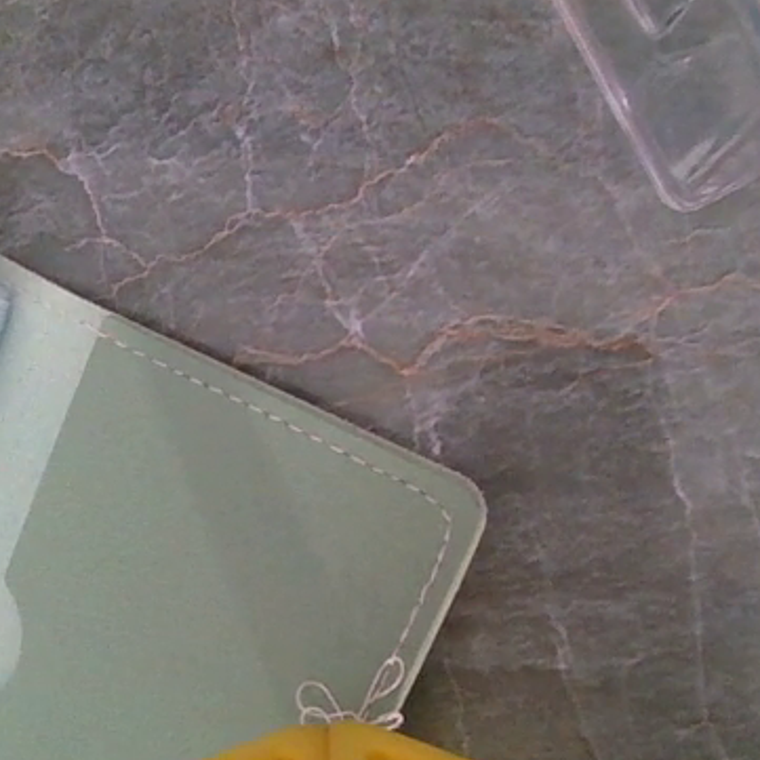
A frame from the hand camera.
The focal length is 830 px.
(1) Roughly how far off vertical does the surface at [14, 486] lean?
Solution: Approximately 87°
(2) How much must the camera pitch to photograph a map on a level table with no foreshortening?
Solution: Approximately 11°
